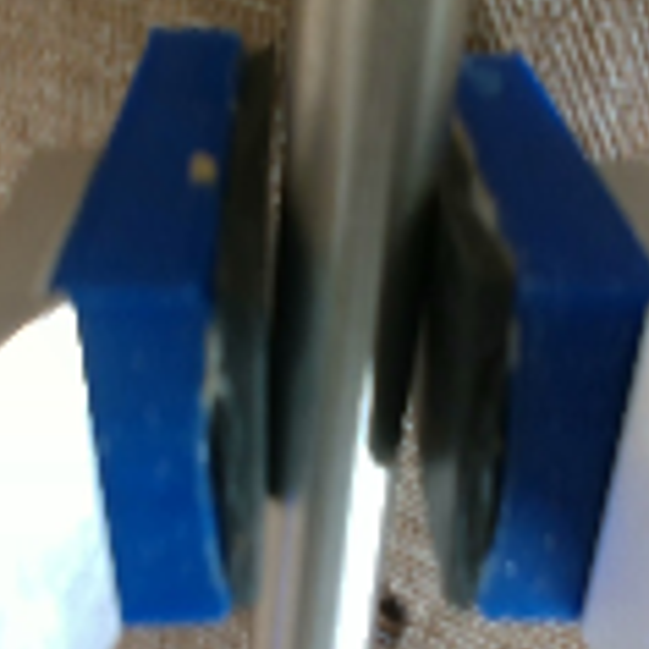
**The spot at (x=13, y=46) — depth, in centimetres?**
26.0 cm

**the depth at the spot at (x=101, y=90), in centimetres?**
25.7 cm

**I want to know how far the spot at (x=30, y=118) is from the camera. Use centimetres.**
26.7 cm

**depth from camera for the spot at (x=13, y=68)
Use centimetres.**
26.3 cm

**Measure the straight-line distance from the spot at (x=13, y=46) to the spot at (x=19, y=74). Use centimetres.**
0.8 cm

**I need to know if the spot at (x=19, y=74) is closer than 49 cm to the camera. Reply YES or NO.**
YES

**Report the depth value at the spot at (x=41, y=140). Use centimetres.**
26.9 cm

